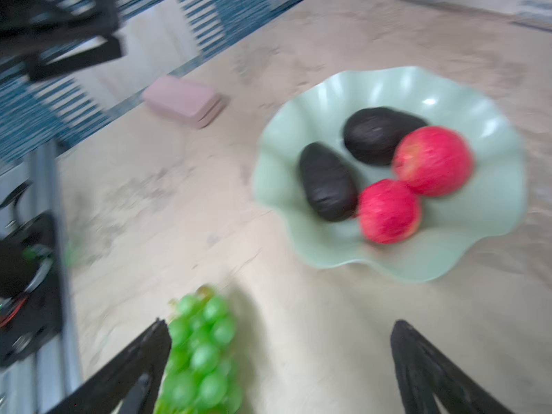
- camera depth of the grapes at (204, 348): 17.1 centimeters
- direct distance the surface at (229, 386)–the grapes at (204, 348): 3.8 centimeters
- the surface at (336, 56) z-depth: 40.9 centimeters
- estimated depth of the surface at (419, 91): 24.9 centimeters
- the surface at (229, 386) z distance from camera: 18.1 centimeters
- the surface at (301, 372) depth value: 19.8 centimeters
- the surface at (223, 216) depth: 29.7 centimeters
